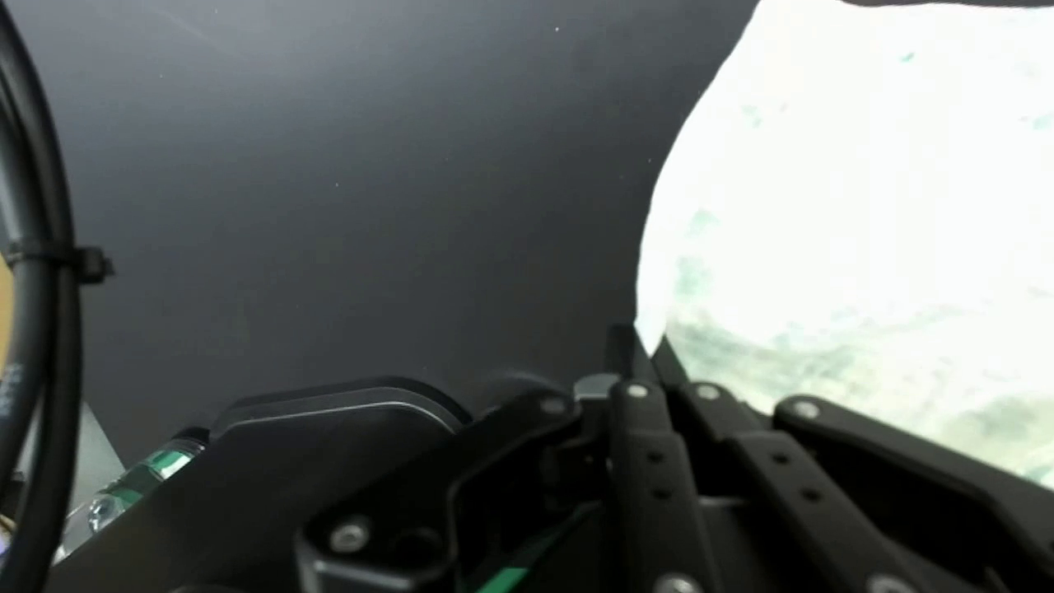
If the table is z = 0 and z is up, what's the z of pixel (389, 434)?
37 mm
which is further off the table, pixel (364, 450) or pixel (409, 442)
pixel (364, 450)
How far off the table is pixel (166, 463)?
41 mm
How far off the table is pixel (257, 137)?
0 mm
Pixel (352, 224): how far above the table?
0 mm
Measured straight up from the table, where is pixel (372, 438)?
46 mm
